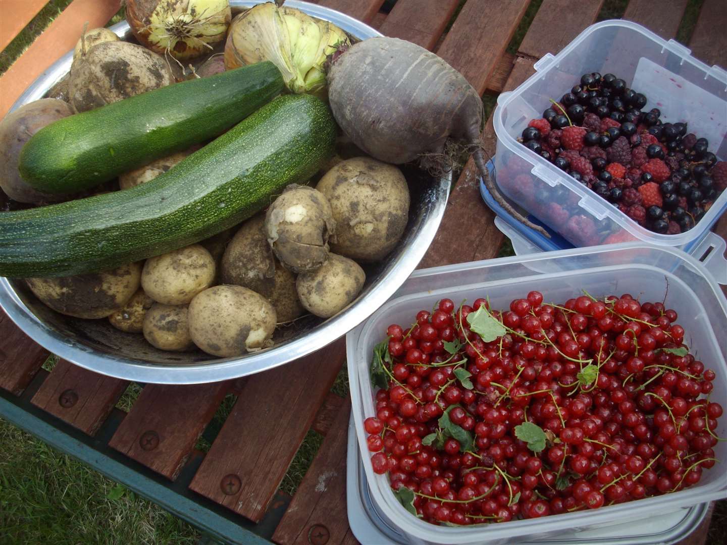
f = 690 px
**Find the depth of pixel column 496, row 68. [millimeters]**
About 733 mm

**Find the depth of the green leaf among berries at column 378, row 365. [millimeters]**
About 538 mm

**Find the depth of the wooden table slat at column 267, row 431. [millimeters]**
About 570 mm

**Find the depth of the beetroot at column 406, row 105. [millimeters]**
About 514 mm

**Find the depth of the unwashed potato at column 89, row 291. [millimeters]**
About 523 mm

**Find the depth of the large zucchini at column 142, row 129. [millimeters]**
About 523 mm

